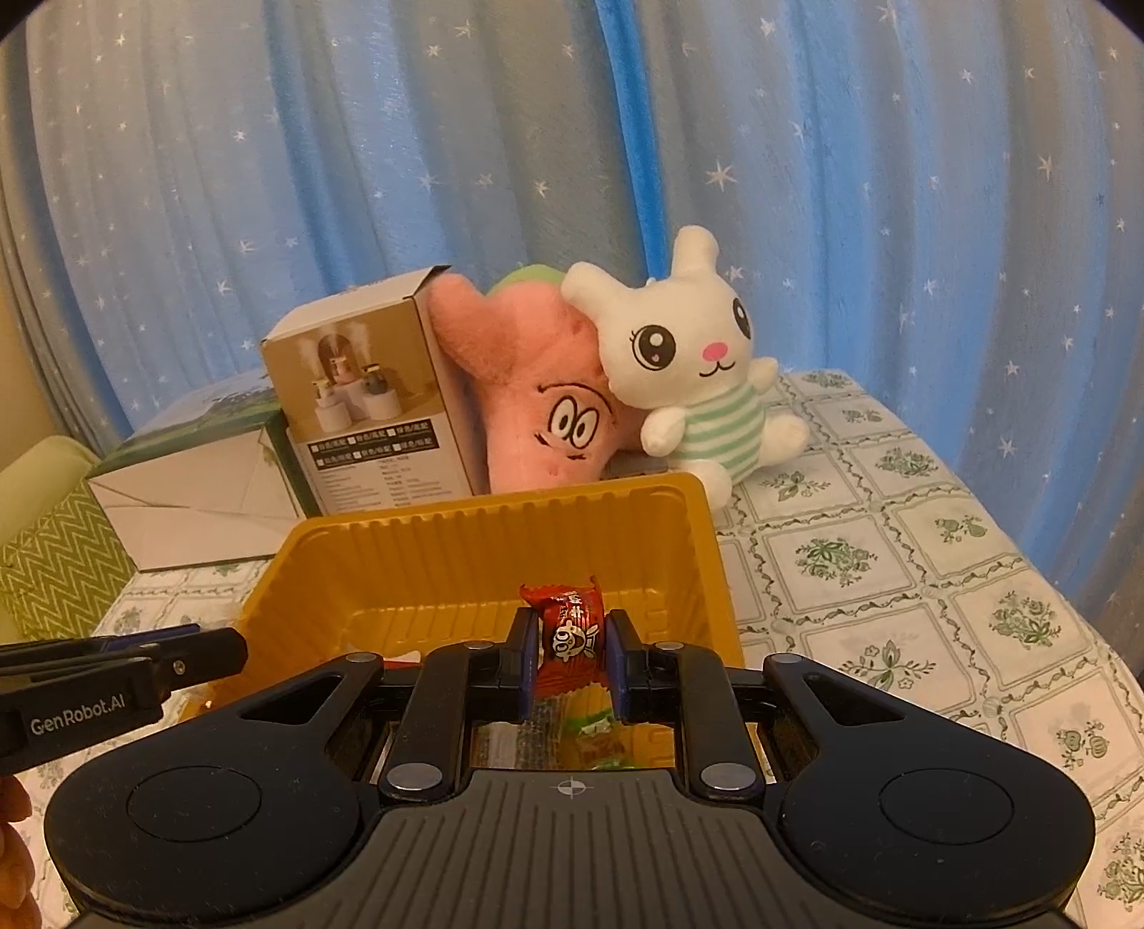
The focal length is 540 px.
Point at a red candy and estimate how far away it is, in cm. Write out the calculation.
Pixel: (570, 611)
Edge pixels: (559, 585), (574, 690)
Size in the image = √((574 − 559)² + (690 − 585)²) = 106 px
True size ≈ 2.9 cm
Distance from the camera = focal length × true size ÷ size in the image = 540 × 2.9 ÷ 106 = 14.8 cm
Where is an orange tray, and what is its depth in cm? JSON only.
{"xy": [419, 579], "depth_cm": 34.0}
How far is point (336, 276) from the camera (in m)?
0.680
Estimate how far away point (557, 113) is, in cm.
41.6
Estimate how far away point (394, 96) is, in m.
0.479
